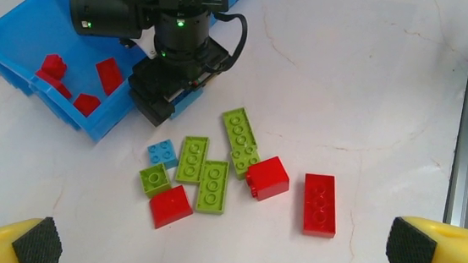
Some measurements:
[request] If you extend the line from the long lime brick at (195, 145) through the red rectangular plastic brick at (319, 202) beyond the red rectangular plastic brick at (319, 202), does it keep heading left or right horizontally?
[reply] right
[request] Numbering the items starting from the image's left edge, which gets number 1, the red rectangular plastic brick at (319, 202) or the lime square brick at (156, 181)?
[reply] the lime square brick
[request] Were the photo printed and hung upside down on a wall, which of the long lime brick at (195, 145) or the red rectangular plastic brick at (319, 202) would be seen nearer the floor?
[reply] the long lime brick
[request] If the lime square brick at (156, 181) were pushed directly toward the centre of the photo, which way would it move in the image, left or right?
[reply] right
